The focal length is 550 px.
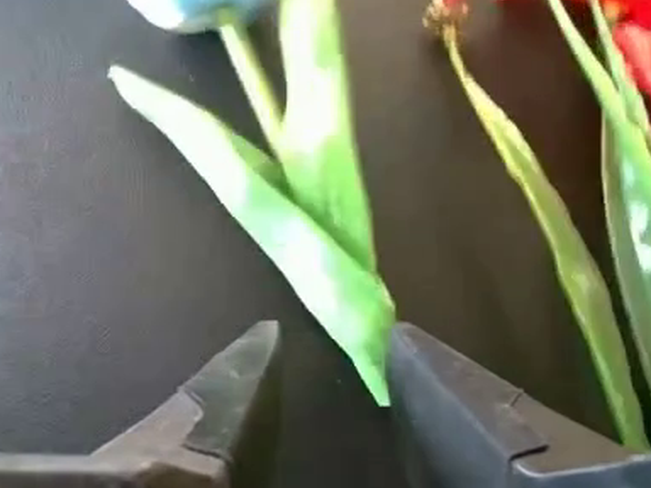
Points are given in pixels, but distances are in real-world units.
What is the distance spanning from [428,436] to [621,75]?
101 millimetres

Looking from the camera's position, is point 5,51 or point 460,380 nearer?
point 460,380

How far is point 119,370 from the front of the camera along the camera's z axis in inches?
4.53

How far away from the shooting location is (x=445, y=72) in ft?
0.450

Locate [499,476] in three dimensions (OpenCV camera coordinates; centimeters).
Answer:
(2.0, 2.7, 6.4)

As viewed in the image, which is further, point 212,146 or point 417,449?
point 212,146

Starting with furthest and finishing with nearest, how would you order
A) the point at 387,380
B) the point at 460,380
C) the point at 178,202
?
the point at 178,202 → the point at 387,380 → the point at 460,380

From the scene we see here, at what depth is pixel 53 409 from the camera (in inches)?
4.42

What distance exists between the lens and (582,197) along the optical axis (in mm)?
132

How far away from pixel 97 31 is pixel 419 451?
4.81 inches

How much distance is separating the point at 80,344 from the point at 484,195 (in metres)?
0.097

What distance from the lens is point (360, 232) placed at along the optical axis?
11.2 cm

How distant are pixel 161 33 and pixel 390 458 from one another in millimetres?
113

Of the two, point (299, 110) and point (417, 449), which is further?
point (299, 110)

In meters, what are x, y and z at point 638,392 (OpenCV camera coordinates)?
(0.067, 0.032, 0.122)

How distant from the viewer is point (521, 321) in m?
0.123

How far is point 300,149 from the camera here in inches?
4.52

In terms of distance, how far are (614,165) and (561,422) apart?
80 mm

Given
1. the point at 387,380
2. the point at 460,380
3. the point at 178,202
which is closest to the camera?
the point at 460,380

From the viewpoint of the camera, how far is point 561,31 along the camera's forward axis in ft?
0.464

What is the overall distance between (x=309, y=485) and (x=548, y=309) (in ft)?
0.212

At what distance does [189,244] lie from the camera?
0.402ft

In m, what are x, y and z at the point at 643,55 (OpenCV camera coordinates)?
(0.076, -0.045, 0.136)
